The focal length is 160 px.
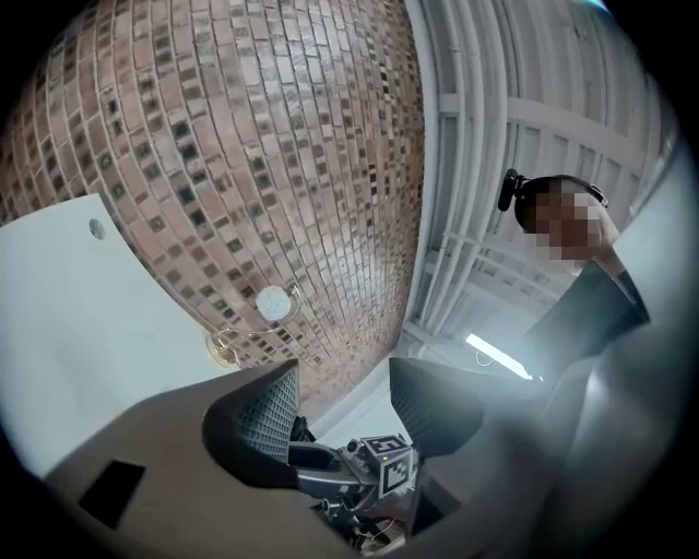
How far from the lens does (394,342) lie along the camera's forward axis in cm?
284.7

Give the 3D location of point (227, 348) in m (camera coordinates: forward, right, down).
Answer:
(0.590, -0.516, 0.313)

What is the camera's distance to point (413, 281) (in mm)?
1911

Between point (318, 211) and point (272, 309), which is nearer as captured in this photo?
point (272, 309)

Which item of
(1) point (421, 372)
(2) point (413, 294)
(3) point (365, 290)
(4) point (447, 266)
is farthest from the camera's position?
(2) point (413, 294)

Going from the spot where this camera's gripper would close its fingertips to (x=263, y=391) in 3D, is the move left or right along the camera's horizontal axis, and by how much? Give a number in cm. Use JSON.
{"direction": "left", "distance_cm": 5.0}

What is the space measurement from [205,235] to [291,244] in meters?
0.320

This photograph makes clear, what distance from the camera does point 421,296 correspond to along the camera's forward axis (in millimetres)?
2417

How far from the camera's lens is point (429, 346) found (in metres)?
2.271

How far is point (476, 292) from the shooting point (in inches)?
62.68

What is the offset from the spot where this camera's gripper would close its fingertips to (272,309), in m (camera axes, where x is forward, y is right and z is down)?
(0.449, -0.275, 0.065)

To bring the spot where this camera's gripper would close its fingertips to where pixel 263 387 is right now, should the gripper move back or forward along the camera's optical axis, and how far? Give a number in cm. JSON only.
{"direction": "back", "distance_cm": 3.9}

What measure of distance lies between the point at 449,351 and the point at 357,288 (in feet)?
6.761

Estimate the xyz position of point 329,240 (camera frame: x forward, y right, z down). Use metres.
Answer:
(0.786, -0.085, -0.176)

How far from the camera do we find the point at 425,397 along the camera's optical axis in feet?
0.241

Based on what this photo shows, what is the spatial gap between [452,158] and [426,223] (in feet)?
2.547

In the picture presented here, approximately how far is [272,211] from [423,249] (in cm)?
158.3

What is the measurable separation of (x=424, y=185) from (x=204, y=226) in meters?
1.412

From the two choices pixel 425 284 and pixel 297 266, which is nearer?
pixel 297 266

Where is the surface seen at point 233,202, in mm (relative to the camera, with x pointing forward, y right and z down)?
(440, -363, -239)

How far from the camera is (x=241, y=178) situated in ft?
1.387

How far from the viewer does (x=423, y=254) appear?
1.739 metres

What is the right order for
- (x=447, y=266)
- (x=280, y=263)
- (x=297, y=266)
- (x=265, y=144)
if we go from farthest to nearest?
1. (x=447, y=266)
2. (x=297, y=266)
3. (x=280, y=263)
4. (x=265, y=144)

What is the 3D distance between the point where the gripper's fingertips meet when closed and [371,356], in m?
2.458

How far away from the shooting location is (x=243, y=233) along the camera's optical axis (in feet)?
1.660

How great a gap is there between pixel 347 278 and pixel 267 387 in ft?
3.128

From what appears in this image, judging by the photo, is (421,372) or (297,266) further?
(297,266)
